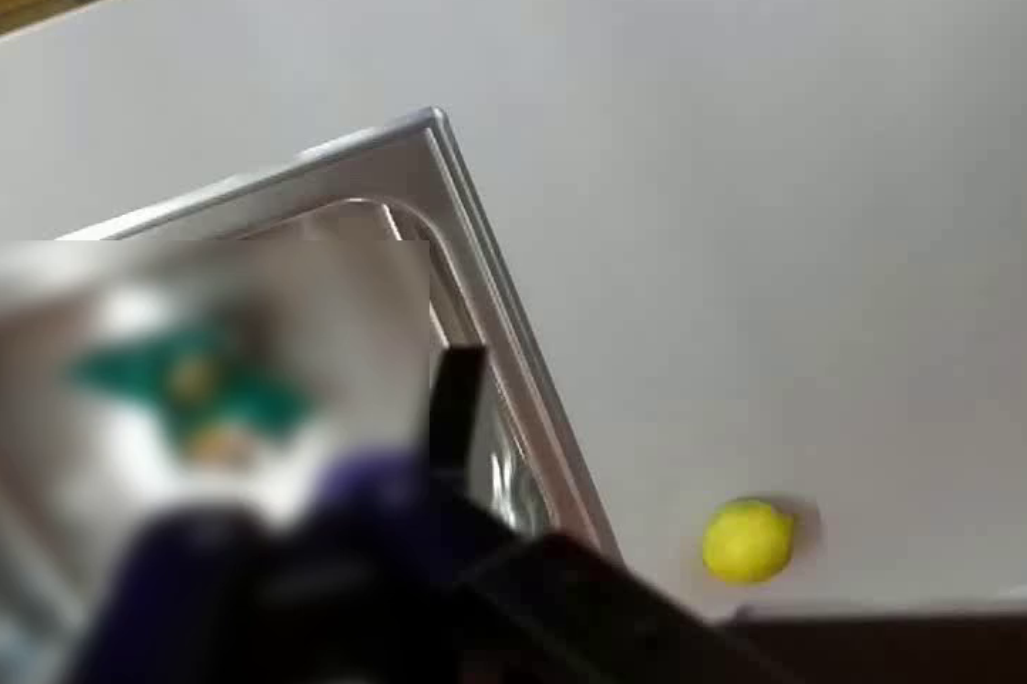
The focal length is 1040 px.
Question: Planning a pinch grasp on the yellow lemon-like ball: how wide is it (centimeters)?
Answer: Approximately 5.9 centimetres.

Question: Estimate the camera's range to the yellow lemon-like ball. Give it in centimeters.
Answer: Approximately 68.9 centimetres.

